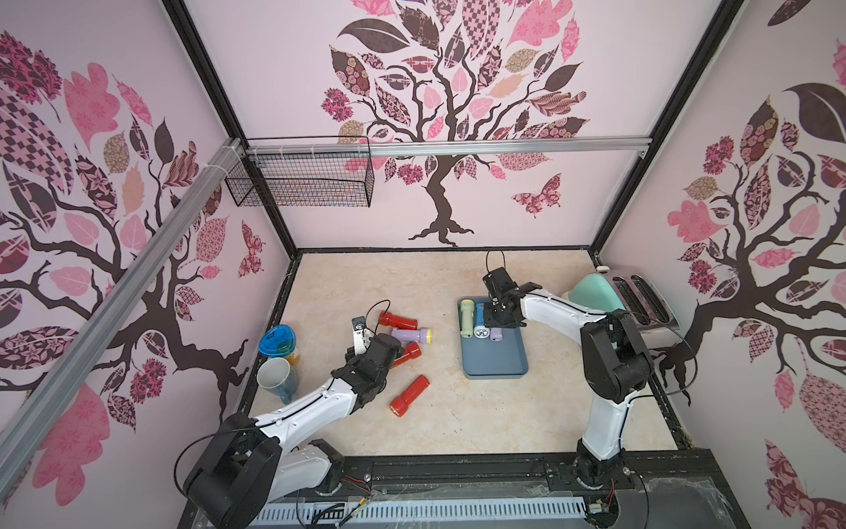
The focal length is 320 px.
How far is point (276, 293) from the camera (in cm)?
116.9
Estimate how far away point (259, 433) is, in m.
0.45
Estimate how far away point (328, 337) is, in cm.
100.6
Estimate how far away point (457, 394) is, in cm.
88.0
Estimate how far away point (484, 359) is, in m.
0.93
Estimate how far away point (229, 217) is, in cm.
89.0
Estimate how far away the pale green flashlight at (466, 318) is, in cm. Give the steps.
Endpoints: (466, 299), (466, 338)
Actual size ≈ 12.4 cm
Size in the image = 338 − 299 = 39 px
Distance = focal length × actual size / size in the image = 320 × 12.4 / 39 = 101.7 cm
